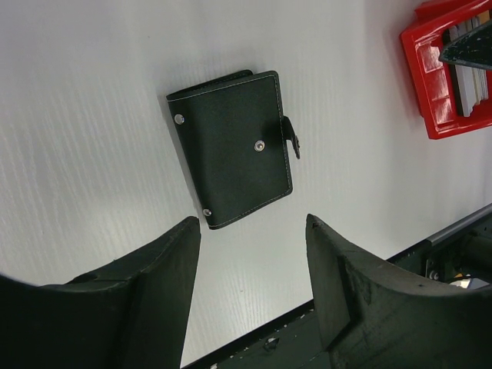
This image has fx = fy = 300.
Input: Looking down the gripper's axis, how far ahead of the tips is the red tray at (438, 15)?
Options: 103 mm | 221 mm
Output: 221 mm
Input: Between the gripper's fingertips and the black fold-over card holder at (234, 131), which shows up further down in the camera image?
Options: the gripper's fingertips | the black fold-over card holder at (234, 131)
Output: the gripper's fingertips
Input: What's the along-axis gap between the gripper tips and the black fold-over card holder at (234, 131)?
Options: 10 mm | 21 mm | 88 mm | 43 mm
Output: 88 mm
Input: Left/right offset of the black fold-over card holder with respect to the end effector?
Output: left: 13 mm
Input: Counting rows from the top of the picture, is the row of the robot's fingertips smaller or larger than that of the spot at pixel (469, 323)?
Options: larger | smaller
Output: smaller
